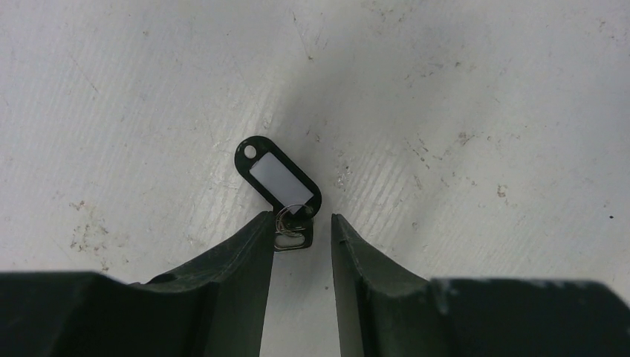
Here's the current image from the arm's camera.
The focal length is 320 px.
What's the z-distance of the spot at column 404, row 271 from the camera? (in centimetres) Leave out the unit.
8.1
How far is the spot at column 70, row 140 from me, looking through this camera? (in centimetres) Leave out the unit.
14.9
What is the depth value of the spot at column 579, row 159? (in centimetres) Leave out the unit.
15.8
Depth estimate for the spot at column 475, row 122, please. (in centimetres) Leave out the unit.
15.3
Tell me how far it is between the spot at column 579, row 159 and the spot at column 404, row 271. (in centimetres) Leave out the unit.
13.8
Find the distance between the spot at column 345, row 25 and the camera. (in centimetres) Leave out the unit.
14.3
